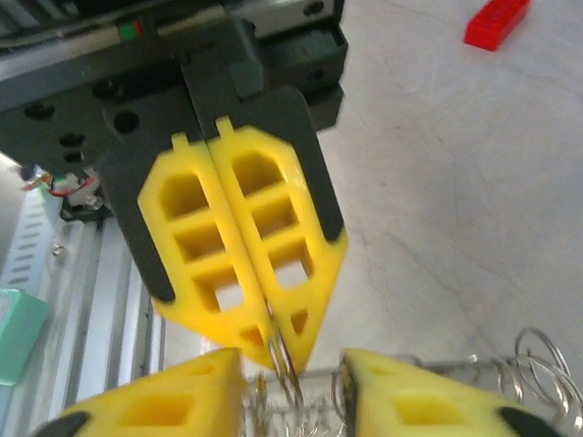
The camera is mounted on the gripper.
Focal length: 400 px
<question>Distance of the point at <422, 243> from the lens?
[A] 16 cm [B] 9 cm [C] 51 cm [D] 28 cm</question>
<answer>[D] 28 cm</answer>
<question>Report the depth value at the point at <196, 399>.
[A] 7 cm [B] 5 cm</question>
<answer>[A] 7 cm</answer>
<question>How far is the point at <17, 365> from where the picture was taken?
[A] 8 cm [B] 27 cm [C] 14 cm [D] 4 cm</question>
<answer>[B] 27 cm</answer>
